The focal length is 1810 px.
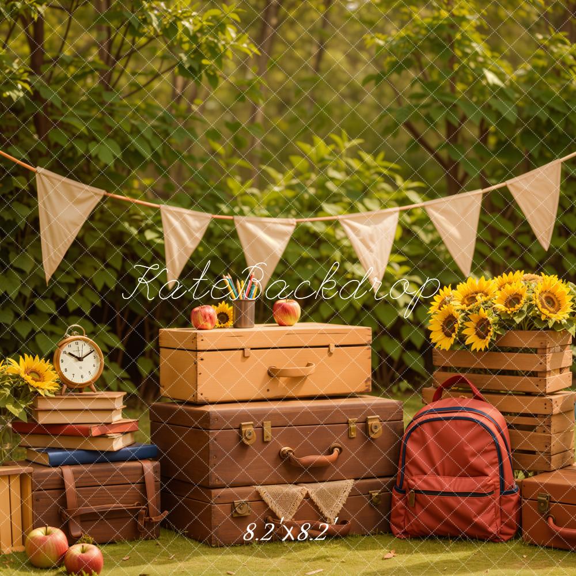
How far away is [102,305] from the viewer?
11539 millimetres

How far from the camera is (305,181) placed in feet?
40.4

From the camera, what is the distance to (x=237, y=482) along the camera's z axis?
6684mm

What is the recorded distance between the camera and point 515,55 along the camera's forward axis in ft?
77.3

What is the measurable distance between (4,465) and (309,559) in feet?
3.80

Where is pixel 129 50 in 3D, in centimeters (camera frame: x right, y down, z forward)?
(-105, -157, 1196)

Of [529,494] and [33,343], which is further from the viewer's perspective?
[33,343]

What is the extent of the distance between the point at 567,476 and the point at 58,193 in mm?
2441

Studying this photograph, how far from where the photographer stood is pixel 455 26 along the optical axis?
12.4 m

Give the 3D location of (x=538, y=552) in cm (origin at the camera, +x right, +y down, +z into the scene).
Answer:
(88, 93, 637)

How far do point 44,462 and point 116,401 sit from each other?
35 centimetres

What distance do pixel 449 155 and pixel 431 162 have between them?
6359 mm

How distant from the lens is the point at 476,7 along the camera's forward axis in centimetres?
1397

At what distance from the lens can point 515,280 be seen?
7223 millimetres

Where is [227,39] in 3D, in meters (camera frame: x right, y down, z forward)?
(-0.37, -1.52, 11.05)

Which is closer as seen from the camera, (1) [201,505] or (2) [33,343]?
(1) [201,505]

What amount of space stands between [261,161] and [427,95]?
11.5m

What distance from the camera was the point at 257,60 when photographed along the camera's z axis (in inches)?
892

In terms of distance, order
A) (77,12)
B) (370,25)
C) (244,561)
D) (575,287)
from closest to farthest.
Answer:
(244,561) < (575,287) < (370,25) < (77,12)

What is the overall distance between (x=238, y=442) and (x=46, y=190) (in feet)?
5.07

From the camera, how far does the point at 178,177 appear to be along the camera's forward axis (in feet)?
57.0

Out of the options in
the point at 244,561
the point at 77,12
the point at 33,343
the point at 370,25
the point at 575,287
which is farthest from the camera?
the point at 77,12

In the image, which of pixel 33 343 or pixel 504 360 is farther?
pixel 33 343
